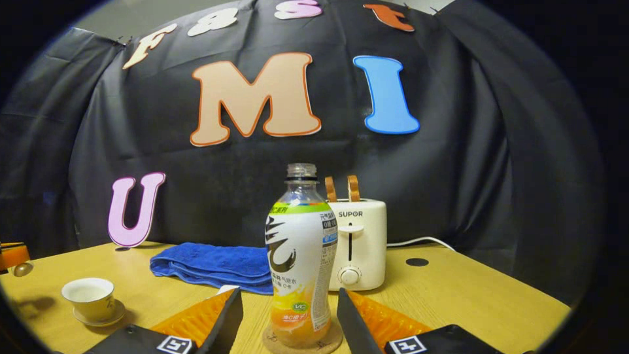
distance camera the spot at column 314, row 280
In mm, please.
~162 mm
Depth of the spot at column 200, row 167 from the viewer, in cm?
~58.3 cm
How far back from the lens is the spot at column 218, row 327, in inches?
~2.9 in
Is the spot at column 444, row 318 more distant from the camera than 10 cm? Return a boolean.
True
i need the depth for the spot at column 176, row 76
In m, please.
~0.559 m
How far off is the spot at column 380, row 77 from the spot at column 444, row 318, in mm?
~725 mm
